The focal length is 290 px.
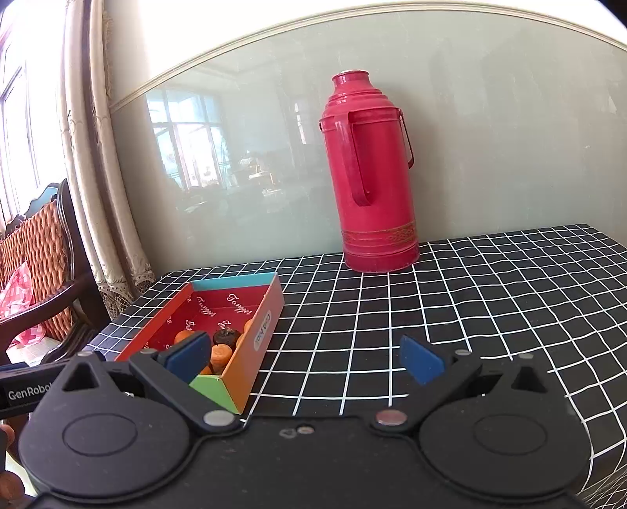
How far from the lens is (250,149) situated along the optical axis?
1.999 ft

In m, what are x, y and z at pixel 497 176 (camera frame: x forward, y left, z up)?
(0.507, -0.409, 0.193)

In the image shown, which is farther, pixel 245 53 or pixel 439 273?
pixel 245 53

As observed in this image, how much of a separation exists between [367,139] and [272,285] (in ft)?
0.866

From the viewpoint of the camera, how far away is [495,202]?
52.8cm

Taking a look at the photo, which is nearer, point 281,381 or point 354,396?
point 354,396

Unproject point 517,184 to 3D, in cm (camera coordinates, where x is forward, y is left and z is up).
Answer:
(49.9, -46.1, 18.0)

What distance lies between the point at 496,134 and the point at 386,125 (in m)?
0.286

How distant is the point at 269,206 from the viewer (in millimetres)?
650

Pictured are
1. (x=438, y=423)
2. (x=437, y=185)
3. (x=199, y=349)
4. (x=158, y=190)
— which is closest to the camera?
(x=438, y=423)

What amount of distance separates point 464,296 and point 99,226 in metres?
0.806

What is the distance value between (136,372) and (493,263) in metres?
0.514

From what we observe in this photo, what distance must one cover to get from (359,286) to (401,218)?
0.135m

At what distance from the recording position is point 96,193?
0.593m

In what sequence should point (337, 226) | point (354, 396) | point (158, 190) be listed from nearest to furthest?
point (354, 396) < point (337, 226) < point (158, 190)

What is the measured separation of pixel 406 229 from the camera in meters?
0.481

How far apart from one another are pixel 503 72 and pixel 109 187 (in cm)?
97.9

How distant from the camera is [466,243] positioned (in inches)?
20.63

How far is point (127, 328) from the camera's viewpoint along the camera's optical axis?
1.560ft

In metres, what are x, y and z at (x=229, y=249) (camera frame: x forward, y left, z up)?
(0.715, 0.193, 0.042)

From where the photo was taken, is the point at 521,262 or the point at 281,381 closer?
the point at 281,381

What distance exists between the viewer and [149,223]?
743mm

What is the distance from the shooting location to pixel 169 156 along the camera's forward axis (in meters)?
0.657
